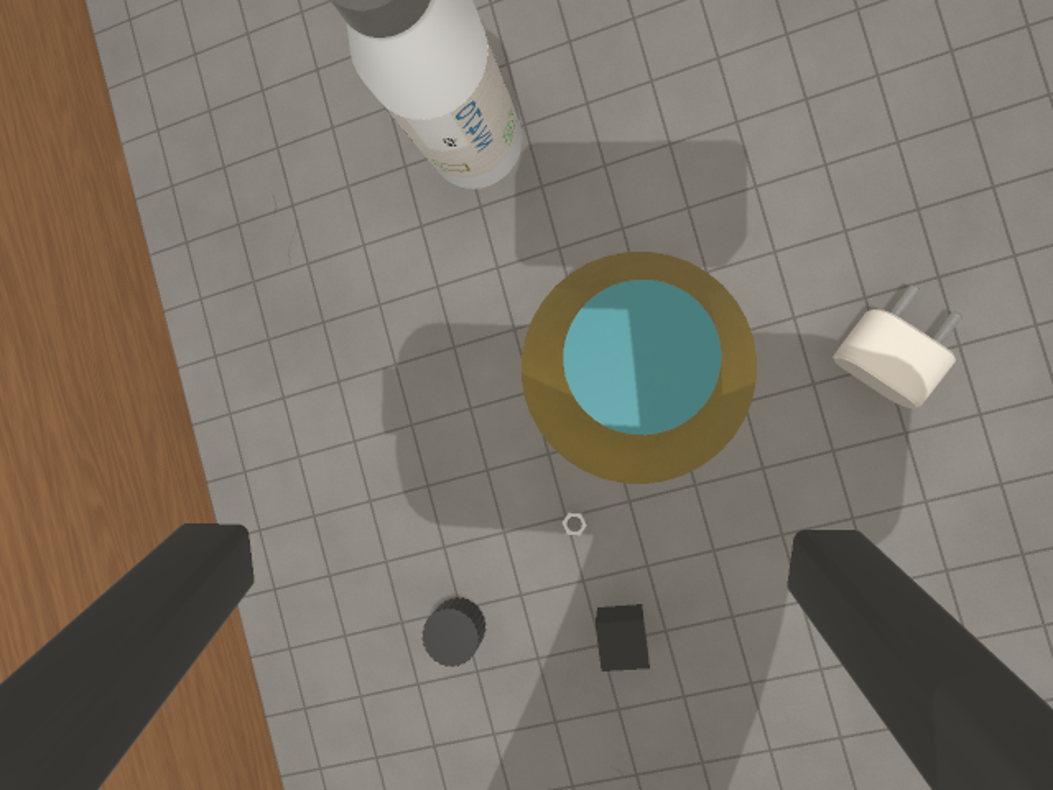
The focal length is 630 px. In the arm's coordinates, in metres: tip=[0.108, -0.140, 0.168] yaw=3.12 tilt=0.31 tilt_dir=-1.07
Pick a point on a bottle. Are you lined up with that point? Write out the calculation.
Bottle: pixel (639, 367)
Where the gripper would land: (582, 460)
Offset right in the image ~ 0.021 m
Offset up in the image ~ 0.035 m
Image right, in the arm's axes = (cos(yaw), sin(yaw)) = (cos(3.12), sin(3.12)) = (-1.000, 0.022)
Image up, in the arm's axes = (-sin(yaw), cos(yaw)) = (-0.022, -1.000)
Move = offset right * image right + offset up * image up = 0.021 * (-1.000, 0.022) + 0.035 * (-0.022, -1.000) = (-0.022, -0.035) m
New position = tip + move = (0.108, -0.140) + (-0.022, -0.035) = (0.086, -0.175) m
Distance to move = sqrt((-0.022)**2 + (-0.035)**2) = 0.041 m
Lined up (within 0.02 m)? 0.041 >= 0.02, so no
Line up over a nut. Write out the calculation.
Nut: pixel (568, 529)
Where the gripper would land: (582, 460)
Offset right in the image ~ -0.005 m
Offset up in the image ~ -0.030 m
Image right, in the arm's axes = (cos(yaw), sin(yaw)) = (cos(3.12), sin(3.12)) = (-1.000, 0.022)
Image up, in the arm's axes = (-sin(yaw), cos(yaw)) = (-0.022, -1.000)
Move = offset right * image right + offset up * image up = -0.005 * (-1.000, 0.022) + (-0.030) * (-0.022, -1.000) = (0.006, 0.030) m
New position = tip + move = (0.108, -0.140) + (0.006, 0.030) = (0.114, -0.110) m
Distance to move = sqrt(0.006**2 + 0.030**2) = 0.031 m
Lined up already (within 0.02 m)? 0.031 >= 0.02, so no
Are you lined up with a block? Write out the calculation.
Block: pixel (622, 637)
Where the gripper would land: (582, 460)
Offset right in the image ~ 0.019 m
Offset up in the image ~ -0.072 m
Image right, in the arm's axes = (cos(yaw), sin(yaw)) = (cos(3.12), sin(3.12)) = (-1.000, 0.022)
Image up, in the arm's axes = (-sin(yaw), cos(yaw)) = (-0.022, -1.000)
Move = offset right * image right + offset up * image up = 0.019 * (-1.000, 0.022) + (-0.072) * (-0.022, -1.000) = (-0.017, 0.072) m
New position = tip + move = (0.108, -0.140) + (-0.017, 0.072) = (0.091, -0.068) m
Distance to move = sqrt((-0.017)**2 + 0.072**2) = 0.074 m
Lined up (within 0.02 m)? 0.074 >= 0.02, so no
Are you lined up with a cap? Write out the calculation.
Cap: pixel (454, 632)
Where the gripper would land: (582, 460)
Offset right in the image ~ -0.054 m
Offset up in the image ~ -0.076 m
Image right, in the arm's axes = (cos(yaw), sin(yaw)) = (cos(3.12), sin(3.12)) = (-1.000, 0.022)
Image up, in the arm's axes = (-sin(yaw), cos(yaw)) = (-0.022, -1.000)
Move = offset right * image right + offset up * image up = -0.054 * (-1.000, 0.022) + (-0.076) * (-0.022, -1.000) = (0.056, 0.075) m
New position = tip + move = (0.108, -0.140) + (0.056, 0.075) = (0.164, -0.065) m
Distance to move = sqrt(0.056**2 + 0.075**2) = 0.094 m
Lined up (within 0.02 m)? 0.094 >= 0.02, so no
